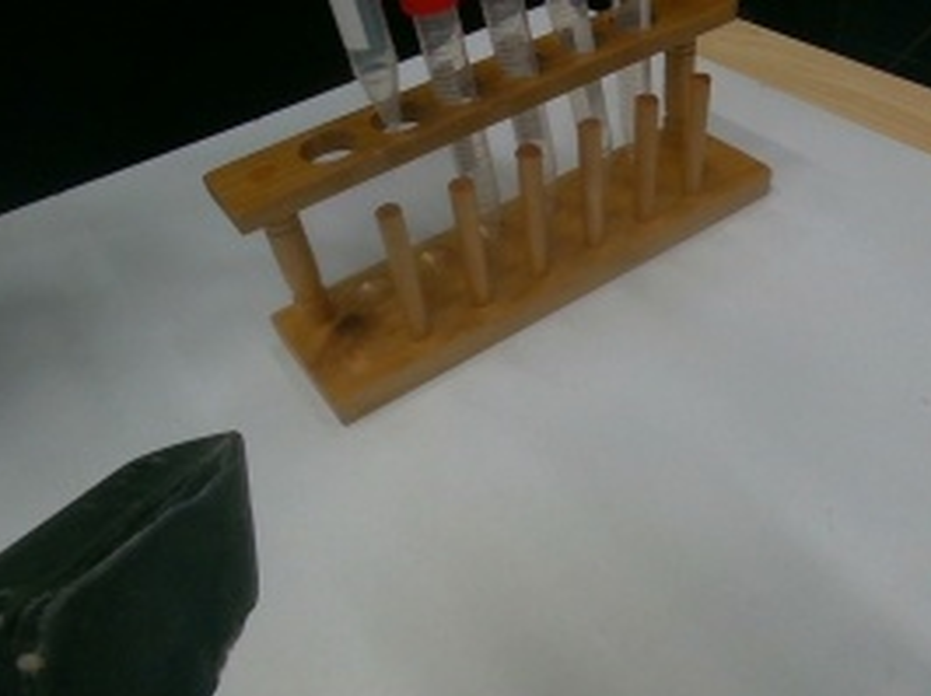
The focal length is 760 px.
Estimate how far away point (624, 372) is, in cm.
31.0
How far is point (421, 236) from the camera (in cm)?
38.8
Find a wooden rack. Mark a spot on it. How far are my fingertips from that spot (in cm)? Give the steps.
Where the fingertips would meet: pixel (605, 463), depth ≈ 11.2 cm
Wooden rack: pixel (383, 327), depth ≈ 31.8 cm
Ahead = object depth - fingertip depth = 31.8 - 11.2 = 20.6 cm
Right of the fingertips ≈ -7.6 cm
Down from the fingertips ≈ -4.5 cm
Total distance = sqrt(ahead^2 + right^2 + down^2) = sqrt(20.6^2 + (-7.6)^2 + (-4.5)^2) = 22.4 cm
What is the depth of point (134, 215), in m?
0.423
